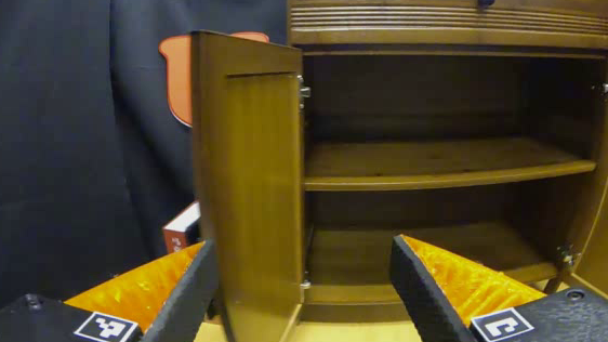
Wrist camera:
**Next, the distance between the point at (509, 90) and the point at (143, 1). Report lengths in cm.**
102.5

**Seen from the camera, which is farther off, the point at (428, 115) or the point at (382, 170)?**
point at (428, 115)

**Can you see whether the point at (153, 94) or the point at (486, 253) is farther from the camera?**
point at (153, 94)

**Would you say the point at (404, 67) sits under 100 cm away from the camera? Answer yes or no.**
Yes.

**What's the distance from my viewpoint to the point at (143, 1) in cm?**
79.3

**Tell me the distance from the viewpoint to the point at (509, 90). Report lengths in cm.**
71.9

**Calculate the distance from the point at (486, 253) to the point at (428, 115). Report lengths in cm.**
39.5

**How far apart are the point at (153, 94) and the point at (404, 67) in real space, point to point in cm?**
67.9

